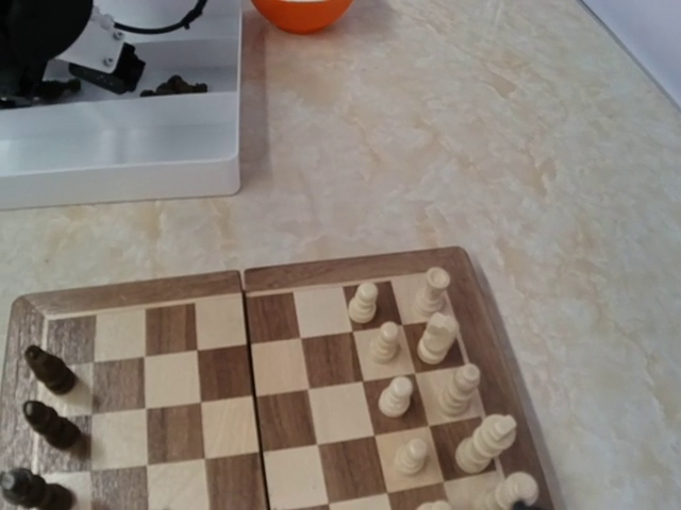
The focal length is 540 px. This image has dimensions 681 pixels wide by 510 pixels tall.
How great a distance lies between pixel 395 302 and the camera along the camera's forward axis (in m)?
0.32

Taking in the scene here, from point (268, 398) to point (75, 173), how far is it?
212 millimetres

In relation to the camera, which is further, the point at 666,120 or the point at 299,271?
the point at 666,120

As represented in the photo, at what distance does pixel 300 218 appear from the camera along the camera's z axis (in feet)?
1.26

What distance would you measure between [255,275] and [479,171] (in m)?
0.21

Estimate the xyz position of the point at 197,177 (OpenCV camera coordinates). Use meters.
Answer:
(-0.098, -0.055, 0.376)

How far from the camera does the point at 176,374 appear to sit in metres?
0.28

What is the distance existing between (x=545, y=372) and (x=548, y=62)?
354 millimetres

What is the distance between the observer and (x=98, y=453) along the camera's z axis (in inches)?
10.13

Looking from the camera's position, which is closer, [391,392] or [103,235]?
[391,392]

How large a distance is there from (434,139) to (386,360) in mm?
221

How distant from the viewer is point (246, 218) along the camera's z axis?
1.255ft

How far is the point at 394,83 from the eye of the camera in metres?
0.48

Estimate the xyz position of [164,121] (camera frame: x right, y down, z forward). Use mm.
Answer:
(-140, -110, 427)

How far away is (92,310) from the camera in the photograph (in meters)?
0.30

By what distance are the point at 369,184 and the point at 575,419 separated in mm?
220

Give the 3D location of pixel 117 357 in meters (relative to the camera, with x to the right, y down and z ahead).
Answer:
(-0.122, 0.057, 0.288)

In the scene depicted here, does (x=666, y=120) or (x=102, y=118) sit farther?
(x=666, y=120)

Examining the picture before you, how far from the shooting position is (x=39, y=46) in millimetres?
272

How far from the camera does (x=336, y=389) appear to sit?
0.940 feet

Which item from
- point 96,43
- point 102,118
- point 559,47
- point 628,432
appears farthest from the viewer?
point 559,47

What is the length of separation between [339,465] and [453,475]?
59 millimetres

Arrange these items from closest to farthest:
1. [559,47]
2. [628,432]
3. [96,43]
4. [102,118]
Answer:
[628,432], [96,43], [102,118], [559,47]
